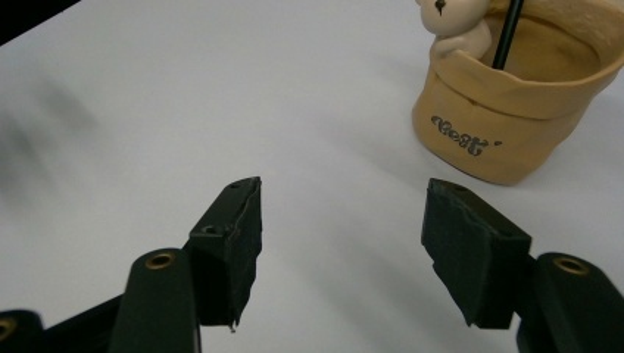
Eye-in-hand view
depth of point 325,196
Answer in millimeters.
201
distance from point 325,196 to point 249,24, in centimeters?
21.9
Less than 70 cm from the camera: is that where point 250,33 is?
yes
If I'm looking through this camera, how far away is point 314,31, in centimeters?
29.2
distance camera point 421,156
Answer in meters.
0.201
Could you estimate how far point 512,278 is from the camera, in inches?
2.8
